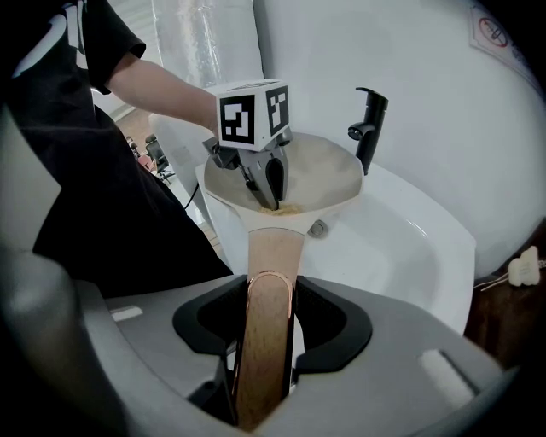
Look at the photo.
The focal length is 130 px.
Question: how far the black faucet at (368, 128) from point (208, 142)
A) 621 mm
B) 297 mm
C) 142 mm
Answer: B) 297 mm

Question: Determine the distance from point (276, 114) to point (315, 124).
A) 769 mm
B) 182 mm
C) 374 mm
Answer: C) 374 mm

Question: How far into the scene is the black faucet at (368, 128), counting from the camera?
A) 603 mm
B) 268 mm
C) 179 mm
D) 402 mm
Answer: C) 179 mm

